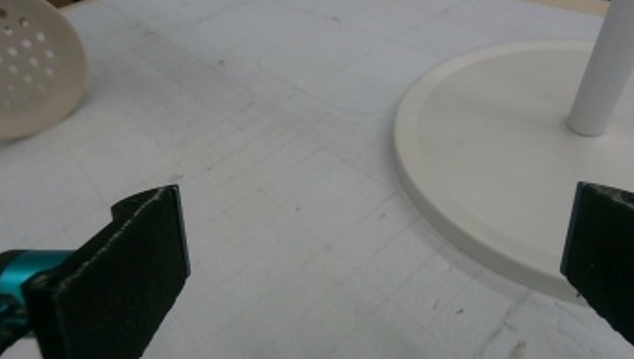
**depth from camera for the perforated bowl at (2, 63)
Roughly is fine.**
Approx. 11 inches

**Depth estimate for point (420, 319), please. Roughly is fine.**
Approx. 6 inches

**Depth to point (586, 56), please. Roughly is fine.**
Approx. 10 inches

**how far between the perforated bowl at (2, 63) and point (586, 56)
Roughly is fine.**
Approx. 16 inches

